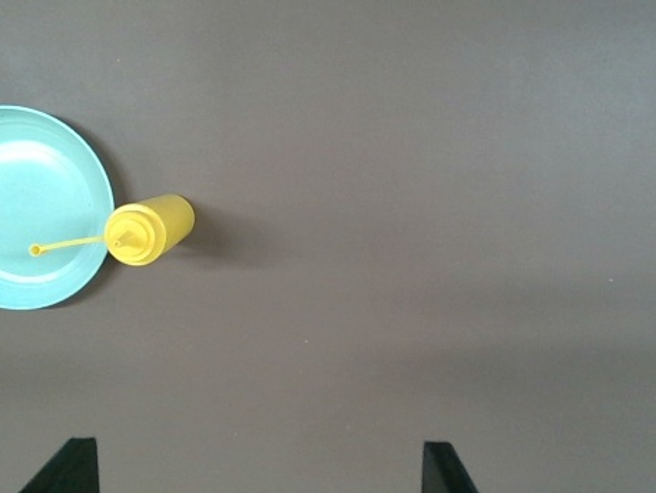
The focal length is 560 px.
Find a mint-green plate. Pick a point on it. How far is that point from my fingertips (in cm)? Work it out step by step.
Where the fingertips would meet: at (265, 453), depth ≈ 16.4 cm
Mint-green plate: at (6, 178), depth ≈ 54.9 cm
Ahead = object depth − fingertip depth = 54.9 − 16.4 = 38.5 cm
Right of the fingertips ≈ -28.3 cm
Down from the fingertips ≈ -13.3 cm
Distance = √(ahead² + right² + down²) = √(38.5² + (-28.3)² + (-13.3)²) = 49.6 cm
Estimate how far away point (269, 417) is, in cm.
59.4
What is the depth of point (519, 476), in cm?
60.5
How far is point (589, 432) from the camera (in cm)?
59.7
